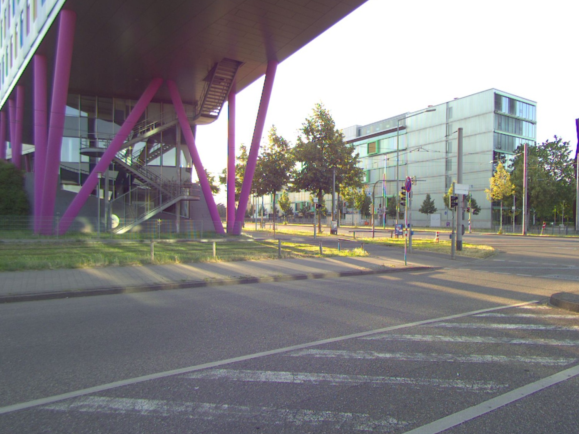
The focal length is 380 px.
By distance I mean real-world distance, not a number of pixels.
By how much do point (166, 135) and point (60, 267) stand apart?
27.1 metres

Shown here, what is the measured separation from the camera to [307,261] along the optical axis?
13489 millimetres

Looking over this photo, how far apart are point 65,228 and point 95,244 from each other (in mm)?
11963

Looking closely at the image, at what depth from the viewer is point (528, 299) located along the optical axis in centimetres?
740

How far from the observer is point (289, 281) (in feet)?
32.3

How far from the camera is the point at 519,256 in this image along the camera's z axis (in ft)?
55.4

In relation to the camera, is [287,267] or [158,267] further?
[287,267]

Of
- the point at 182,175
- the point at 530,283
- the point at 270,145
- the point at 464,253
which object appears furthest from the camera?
the point at 270,145

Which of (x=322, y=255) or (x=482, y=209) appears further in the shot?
(x=482, y=209)

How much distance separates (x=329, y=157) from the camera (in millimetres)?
38036

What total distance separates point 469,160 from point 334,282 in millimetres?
76879

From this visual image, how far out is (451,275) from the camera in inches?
441

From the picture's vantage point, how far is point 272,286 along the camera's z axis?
9074mm

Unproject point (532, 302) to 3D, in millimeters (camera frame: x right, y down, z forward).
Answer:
(4654, 1575, 7130)

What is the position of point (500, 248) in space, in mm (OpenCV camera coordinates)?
(11755, 1667, 20835)

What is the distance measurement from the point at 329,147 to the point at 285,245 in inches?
763

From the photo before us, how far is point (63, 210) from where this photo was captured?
88.2 feet

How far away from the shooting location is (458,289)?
8.58m

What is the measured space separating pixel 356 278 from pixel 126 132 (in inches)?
974

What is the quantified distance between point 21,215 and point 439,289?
1246 inches

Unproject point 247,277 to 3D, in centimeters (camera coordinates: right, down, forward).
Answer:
(-112, 156, 1014)

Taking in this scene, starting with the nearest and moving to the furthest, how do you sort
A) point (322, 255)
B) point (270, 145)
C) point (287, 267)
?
1. point (287, 267)
2. point (322, 255)
3. point (270, 145)

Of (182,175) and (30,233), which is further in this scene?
(182,175)
